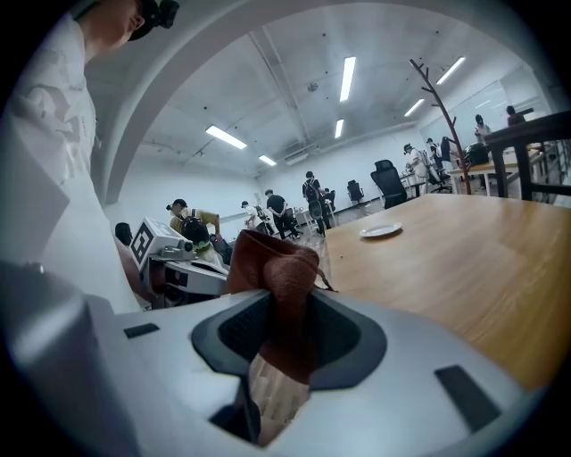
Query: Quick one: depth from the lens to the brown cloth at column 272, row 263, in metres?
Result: 0.107 m
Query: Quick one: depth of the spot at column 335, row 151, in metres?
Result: 5.043 m
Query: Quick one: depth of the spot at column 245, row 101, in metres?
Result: 2.077 m
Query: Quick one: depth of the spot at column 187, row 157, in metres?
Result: 2.596 m
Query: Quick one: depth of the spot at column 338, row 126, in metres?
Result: 3.502 m
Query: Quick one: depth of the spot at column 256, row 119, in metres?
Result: 2.799 m
